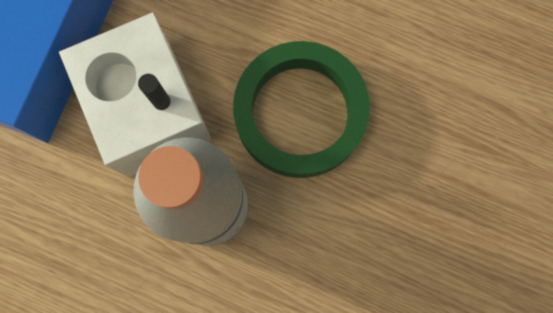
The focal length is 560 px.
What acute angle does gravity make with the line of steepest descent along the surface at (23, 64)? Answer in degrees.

~90°

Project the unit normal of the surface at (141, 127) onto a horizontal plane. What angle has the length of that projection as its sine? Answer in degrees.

~0°

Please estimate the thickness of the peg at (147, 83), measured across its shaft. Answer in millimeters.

~13 millimeters

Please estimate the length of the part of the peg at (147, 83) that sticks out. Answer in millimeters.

~43 millimeters

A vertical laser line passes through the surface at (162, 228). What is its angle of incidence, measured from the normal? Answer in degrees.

~63°

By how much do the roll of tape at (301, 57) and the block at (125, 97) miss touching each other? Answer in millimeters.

~22 millimeters

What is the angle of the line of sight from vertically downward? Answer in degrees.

~10°

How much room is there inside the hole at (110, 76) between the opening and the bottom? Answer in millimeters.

~24 millimeters

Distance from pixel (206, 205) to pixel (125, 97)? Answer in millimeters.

~134 millimeters

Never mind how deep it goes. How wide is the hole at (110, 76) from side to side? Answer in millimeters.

~36 millimeters

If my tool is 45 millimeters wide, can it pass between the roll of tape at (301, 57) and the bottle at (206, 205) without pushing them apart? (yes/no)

no

